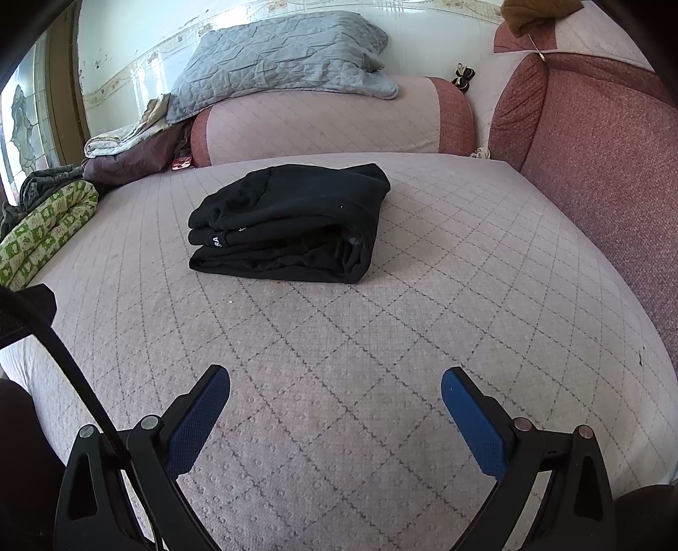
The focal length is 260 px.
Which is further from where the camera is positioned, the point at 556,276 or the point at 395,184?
the point at 395,184

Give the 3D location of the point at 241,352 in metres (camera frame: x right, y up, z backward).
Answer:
(-0.064, -0.041, -0.167)

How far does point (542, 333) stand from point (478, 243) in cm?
12.6

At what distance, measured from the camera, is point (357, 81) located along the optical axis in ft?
1.440

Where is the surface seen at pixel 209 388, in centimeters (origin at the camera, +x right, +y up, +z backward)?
(-4.9, -3.8, -8.9)

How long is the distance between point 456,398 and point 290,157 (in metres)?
0.594

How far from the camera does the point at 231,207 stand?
8.97 inches

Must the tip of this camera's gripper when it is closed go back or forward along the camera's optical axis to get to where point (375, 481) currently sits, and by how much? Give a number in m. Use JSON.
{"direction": "back", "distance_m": 0.026}

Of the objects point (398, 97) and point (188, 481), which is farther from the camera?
point (398, 97)

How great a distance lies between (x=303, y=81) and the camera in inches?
18.86

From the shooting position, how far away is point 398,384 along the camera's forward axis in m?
0.141

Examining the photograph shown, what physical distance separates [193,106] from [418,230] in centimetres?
75.3

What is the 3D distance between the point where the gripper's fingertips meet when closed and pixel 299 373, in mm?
36

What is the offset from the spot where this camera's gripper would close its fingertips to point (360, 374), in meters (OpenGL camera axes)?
(0.014, -0.012, -0.019)

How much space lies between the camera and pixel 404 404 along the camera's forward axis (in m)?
0.132

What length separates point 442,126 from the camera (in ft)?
1.620

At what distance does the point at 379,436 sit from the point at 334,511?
0.155 ft

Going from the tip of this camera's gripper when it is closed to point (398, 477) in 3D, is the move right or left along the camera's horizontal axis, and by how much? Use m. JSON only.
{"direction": "right", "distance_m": 0.030}

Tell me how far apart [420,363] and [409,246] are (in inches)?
5.17

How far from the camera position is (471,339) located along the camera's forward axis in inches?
6.13

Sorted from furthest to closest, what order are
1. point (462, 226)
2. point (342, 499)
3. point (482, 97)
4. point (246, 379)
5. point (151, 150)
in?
point (151, 150) → point (482, 97) → point (462, 226) → point (246, 379) → point (342, 499)

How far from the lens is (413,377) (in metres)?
0.142

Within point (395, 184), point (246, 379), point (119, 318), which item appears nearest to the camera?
point (246, 379)

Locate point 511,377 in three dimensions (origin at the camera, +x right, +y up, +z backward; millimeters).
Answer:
(109, -53, -129)

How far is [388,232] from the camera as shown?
0.264m

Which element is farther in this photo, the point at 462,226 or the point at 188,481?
the point at 462,226

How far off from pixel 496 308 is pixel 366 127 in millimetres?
536
